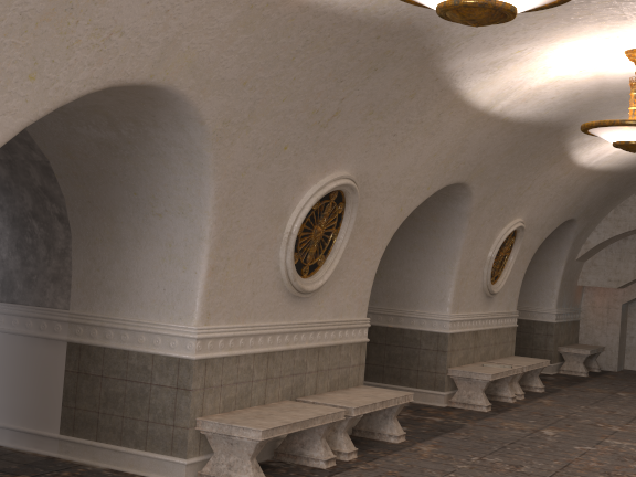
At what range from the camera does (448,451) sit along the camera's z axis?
32.4 ft

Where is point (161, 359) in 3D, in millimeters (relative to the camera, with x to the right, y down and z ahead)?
(-1246, 964, 7816)

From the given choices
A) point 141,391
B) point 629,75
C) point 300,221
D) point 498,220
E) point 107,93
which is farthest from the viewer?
point 498,220

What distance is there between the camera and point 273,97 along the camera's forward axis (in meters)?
7.25

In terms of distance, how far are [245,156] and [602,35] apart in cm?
348

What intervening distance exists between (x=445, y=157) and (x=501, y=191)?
8.32 ft

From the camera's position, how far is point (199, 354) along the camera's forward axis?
304 inches

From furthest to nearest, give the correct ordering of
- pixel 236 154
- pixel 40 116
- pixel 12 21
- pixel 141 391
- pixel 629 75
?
pixel 629 75, pixel 141 391, pixel 236 154, pixel 40 116, pixel 12 21

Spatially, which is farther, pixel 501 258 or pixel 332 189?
pixel 501 258

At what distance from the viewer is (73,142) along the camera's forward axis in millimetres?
7618

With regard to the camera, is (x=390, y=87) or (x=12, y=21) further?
(x=390, y=87)

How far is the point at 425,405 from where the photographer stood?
1295cm

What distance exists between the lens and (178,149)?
7210 millimetres

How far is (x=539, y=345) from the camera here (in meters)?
18.5

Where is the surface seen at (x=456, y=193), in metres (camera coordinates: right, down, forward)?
(1.72, -0.55, 12.14)

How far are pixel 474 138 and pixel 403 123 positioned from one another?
5.80ft

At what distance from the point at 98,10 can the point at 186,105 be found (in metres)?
1.36

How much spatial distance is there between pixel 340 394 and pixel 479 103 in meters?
3.22

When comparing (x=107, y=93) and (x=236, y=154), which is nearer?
(x=107, y=93)

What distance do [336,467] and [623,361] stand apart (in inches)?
527

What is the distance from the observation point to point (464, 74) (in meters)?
8.90

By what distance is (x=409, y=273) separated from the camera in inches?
523

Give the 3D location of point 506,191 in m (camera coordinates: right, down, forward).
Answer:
(2.50, -0.62, 13.00)
